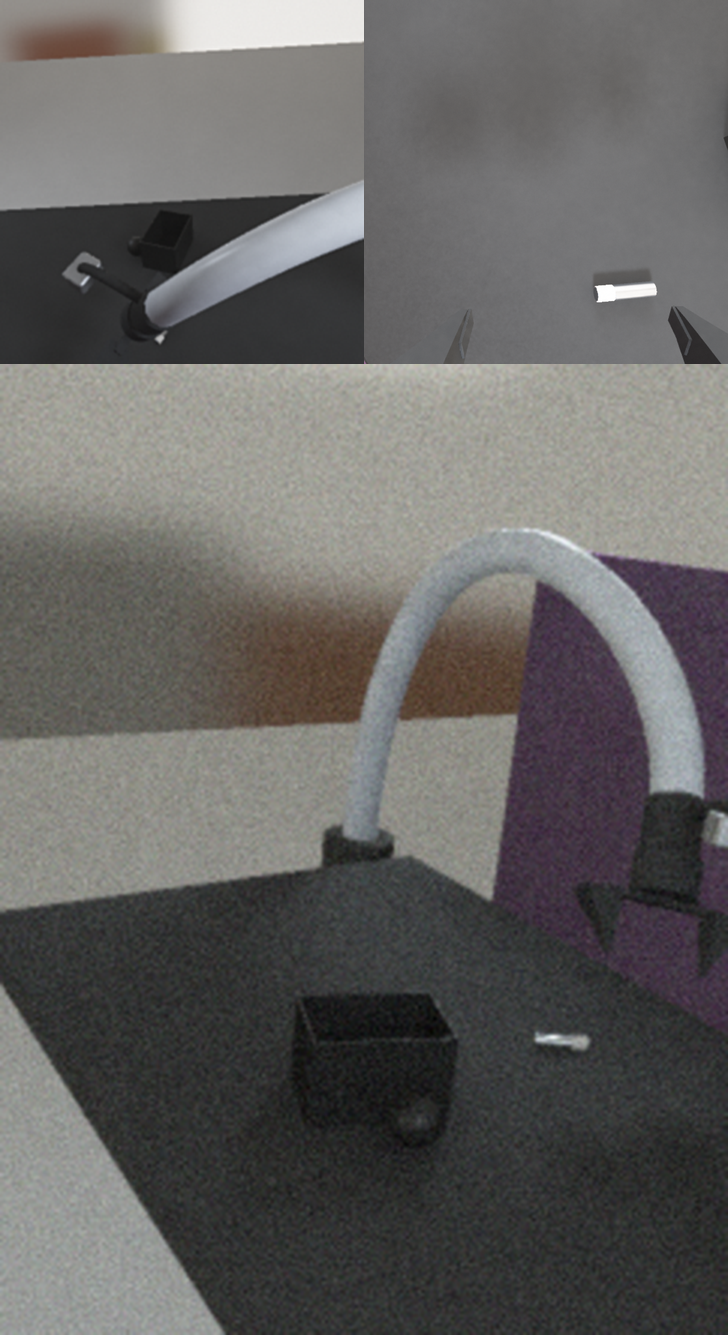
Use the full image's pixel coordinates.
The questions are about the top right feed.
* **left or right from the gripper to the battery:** Right
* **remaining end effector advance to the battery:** 6.5 centimeters
